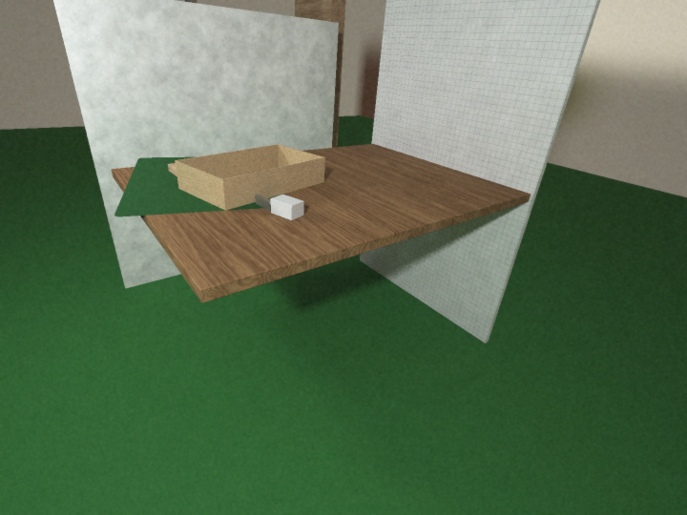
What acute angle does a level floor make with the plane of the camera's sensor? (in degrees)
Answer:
About 62°.
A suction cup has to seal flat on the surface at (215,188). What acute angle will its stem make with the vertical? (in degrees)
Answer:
About 90°.
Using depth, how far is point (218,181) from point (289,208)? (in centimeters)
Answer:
About 19 centimeters.
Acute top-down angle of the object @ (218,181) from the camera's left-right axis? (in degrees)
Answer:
About 51°.
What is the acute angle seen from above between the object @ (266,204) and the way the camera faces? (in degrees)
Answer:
About 47°.
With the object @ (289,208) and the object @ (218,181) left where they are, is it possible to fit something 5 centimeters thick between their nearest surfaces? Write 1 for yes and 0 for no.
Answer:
1
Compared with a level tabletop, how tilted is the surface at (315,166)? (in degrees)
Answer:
About 90°.
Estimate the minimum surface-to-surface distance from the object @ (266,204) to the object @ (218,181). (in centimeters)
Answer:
About 1 centimeter.
